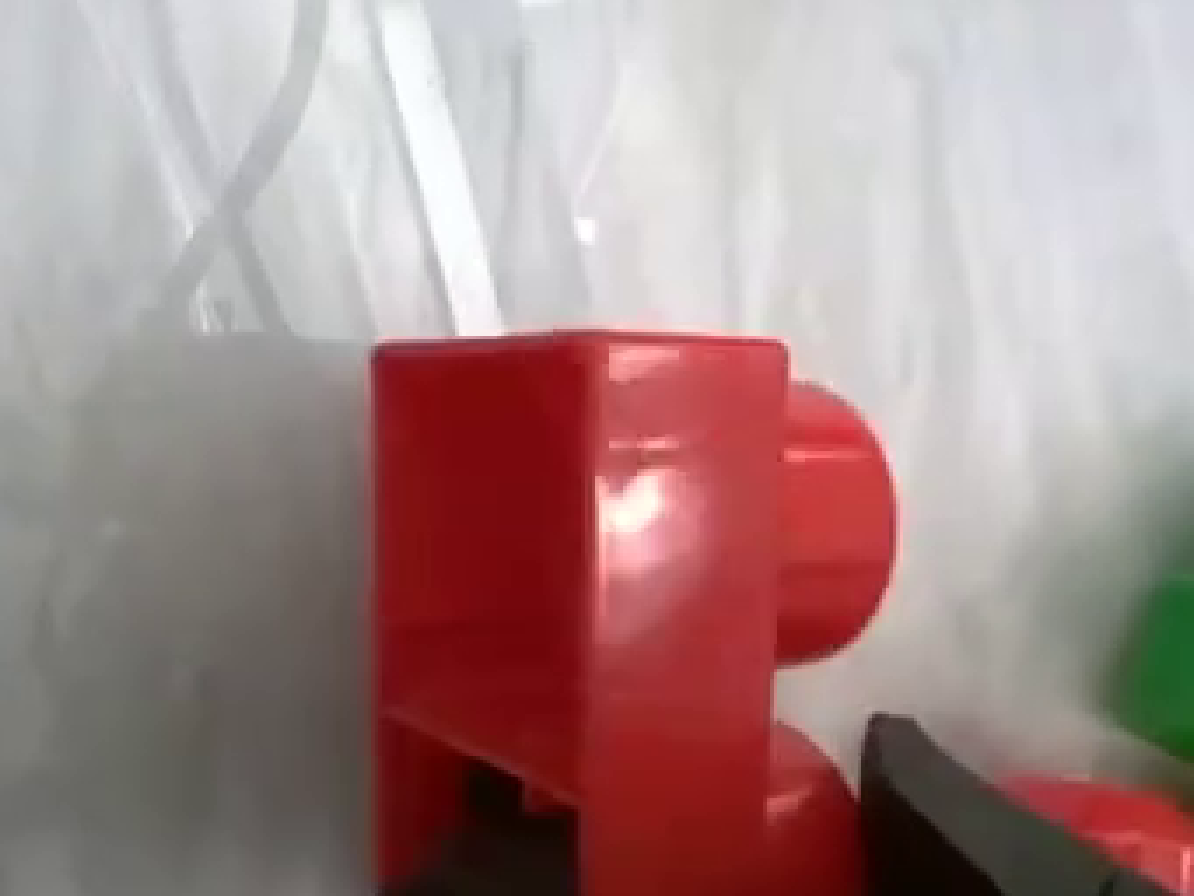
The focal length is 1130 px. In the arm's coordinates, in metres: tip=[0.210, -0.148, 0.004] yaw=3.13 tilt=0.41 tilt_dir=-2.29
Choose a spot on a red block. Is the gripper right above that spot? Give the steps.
Red block: pixel (582, 687)
Going straight down, the gripper lands at: (717, 791)
Gap right in the image ≈ -0.020 m
Gap up in the image ≈ 0.015 m
Image right, in the arm's axes = (cos(yaw), sin(yaw)) = (cos(3.13), sin(3.13)) = (-1.000, 0.012)
Image up, in the arm's axes = (-sin(yaw), cos(yaw)) = (-0.012, -1.000)
Move = gap right × image right + gap up × image up = -0.020 × (-1.000, 0.012) + 0.015 × (-0.012, -1.000) = (0.020, -0.015) m
Target = tip + move = (0.210, -0.148) + (0.020, -0.015) = (0.230, -0.163) m
Distance to move = √(0.020² + (-0.015)²) = 0.025 m
Lined up (within 0.02 m)? 0.025 ≥ 0.02, so no
